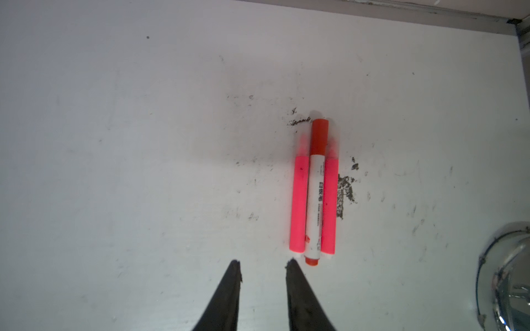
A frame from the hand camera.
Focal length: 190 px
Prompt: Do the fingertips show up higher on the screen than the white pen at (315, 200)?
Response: no

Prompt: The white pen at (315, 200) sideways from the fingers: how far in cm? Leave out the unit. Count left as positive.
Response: -5.5

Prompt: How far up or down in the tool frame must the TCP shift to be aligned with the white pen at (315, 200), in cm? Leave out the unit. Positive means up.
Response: -3.2

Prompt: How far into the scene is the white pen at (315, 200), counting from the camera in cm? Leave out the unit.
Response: 19.3

